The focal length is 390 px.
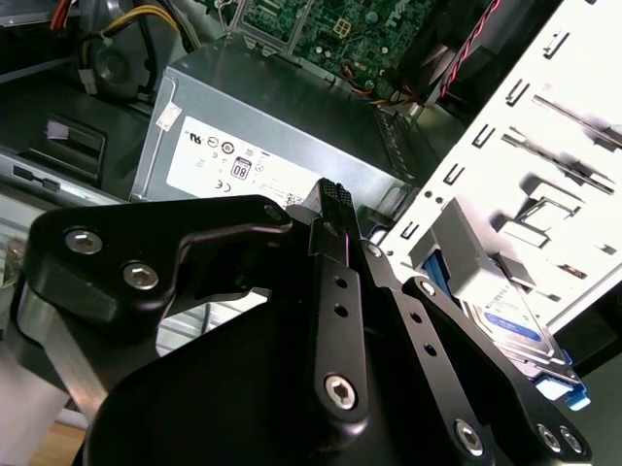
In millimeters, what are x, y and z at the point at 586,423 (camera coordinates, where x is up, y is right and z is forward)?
(-839, 1204, 1656)

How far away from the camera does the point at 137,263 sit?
0.240 feet

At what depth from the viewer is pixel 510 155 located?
357 mm

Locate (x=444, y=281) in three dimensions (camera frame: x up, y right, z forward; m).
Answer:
(-0.045, 0.120, 0.343)

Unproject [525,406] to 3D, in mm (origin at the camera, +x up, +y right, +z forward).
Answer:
(-37, 46, 81)

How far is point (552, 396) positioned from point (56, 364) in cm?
35.5

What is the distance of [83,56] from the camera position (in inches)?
12.01

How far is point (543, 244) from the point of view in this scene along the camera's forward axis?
39.7 centimetres

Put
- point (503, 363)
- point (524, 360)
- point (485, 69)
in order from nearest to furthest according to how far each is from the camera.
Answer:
1. point (503, 363)
2. point (485, 69)
3. point (524, 360)

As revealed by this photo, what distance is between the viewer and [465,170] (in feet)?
0.614

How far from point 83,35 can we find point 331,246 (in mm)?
311

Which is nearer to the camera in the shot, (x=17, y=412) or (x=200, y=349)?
(x=200, y=349)

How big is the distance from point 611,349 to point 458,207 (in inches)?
70.59

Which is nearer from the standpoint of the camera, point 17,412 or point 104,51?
point 104,51

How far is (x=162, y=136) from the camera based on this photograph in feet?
0.653

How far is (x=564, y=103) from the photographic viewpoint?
32.9 centimetres

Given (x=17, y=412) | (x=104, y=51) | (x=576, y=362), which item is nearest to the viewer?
(x=104, y=51)

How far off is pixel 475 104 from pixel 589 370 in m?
2.003

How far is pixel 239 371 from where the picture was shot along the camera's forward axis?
6.9cm

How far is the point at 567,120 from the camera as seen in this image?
0.338 metres

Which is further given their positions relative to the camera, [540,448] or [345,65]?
[345,65]

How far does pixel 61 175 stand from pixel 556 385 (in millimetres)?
375

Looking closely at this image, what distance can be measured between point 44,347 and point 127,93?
0.316 metres
